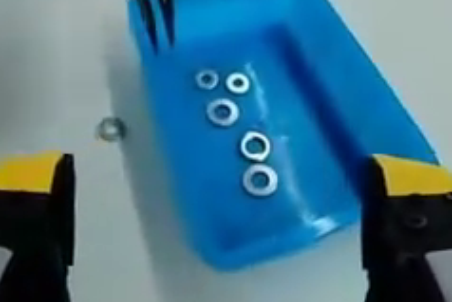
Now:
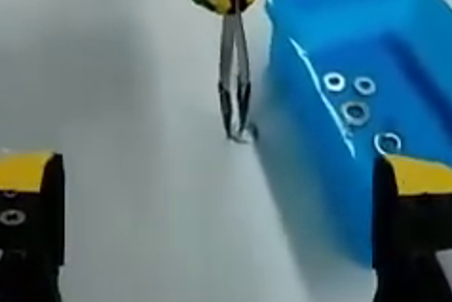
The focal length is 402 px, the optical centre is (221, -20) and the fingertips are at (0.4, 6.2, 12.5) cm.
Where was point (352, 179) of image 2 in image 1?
[206, 182]
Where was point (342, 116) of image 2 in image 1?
[208, 116]
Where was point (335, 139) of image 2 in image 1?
[196, 140]
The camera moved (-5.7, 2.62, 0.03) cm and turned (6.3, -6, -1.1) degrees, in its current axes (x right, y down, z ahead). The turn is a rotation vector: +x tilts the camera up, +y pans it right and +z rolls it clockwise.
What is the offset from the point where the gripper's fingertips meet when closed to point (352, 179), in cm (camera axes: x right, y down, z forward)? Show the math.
In image 1: (206, 182)
Lens distortion: too large to triangulate
Estimated depth: about 15.5 cm
Right of the camera: about 5.7 cm
Down from the camera: about 8.8 cm
Offset = (right, down, depth) - fingertips = (5.7, 8.8, 15.5) - (0.4, 6.2, 12.5) = (5.3, 2.6, 3.0) cm
Is that point where the fingertips would close? no
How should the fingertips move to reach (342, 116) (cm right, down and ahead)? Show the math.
In image 1: (208, 116)
Lens distortion: too large to triangulate
Estimated depth: about 22.5 cm
Right of the camera: about 7.3 cm
Down from the camera: about 8.2 cm
Offset = (right, down, depth) - fingertips = (7.3, 8.2, 22.5) - (0.4, 6.2, 12.5) = (6.9, 2.0, 10.0) cm
Is that point where the fingertips would close? no
